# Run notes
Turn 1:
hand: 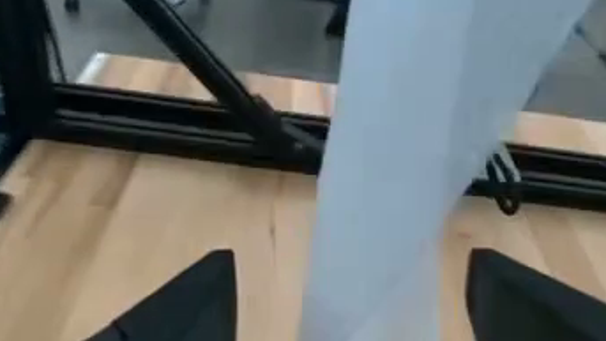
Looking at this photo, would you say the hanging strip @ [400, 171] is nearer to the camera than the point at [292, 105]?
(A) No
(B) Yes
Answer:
B
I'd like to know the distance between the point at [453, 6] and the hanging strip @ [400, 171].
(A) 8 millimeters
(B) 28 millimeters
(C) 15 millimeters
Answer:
B
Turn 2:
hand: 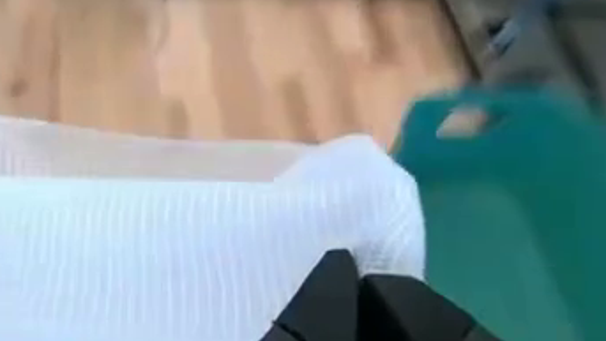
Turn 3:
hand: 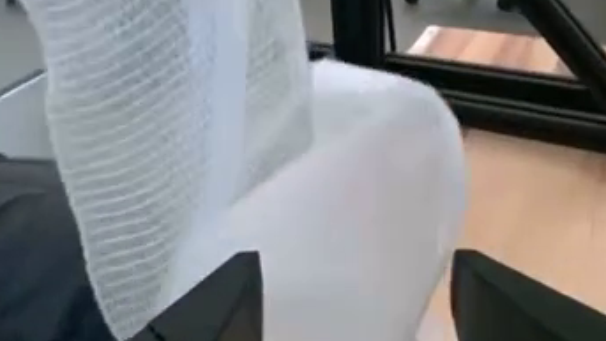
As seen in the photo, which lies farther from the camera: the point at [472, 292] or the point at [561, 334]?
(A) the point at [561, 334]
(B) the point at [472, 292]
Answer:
B
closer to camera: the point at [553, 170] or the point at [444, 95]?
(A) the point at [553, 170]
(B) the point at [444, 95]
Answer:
A
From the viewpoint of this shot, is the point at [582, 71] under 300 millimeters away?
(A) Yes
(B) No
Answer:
B
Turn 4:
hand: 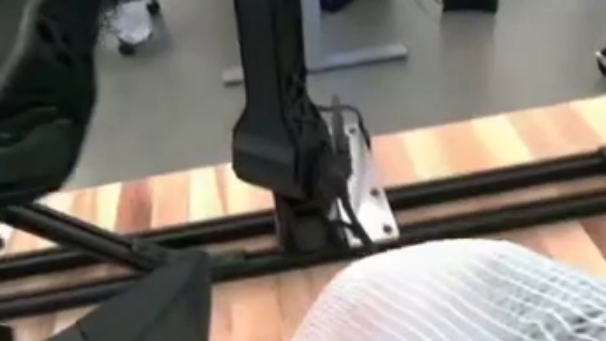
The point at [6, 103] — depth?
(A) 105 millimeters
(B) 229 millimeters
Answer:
B
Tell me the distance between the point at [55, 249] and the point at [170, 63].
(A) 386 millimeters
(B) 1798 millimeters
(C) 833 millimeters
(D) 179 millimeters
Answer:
B
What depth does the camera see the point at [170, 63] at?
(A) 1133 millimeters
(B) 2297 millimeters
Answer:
B
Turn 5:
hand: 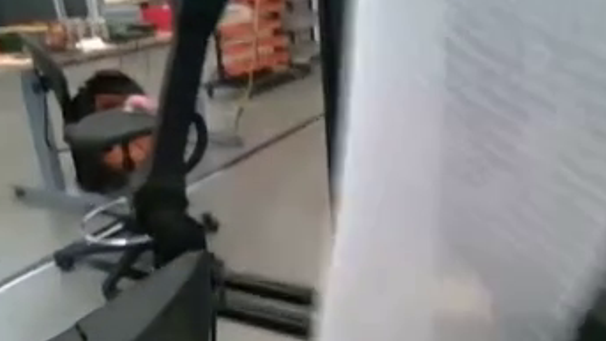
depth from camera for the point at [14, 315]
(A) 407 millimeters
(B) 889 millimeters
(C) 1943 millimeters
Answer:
C
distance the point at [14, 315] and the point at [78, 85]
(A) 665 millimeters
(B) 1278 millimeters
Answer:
B
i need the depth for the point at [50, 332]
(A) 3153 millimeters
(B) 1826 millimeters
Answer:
B
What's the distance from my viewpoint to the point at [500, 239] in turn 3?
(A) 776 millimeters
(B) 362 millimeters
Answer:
B
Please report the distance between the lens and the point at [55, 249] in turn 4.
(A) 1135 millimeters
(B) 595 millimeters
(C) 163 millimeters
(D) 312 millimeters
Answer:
B
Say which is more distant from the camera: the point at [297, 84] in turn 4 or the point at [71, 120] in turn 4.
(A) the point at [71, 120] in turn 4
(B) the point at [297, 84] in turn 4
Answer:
B
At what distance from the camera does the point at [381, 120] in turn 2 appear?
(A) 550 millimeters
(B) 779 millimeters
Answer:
A
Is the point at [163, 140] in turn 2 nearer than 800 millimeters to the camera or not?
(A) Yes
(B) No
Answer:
A
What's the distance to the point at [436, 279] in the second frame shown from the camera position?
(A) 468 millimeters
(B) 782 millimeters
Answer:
A
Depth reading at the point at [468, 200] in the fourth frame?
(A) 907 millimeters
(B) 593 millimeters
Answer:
B
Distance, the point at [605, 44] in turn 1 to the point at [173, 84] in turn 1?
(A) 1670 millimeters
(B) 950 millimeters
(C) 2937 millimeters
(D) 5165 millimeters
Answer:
C
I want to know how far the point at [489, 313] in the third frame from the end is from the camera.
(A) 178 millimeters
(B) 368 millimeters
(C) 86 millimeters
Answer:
C
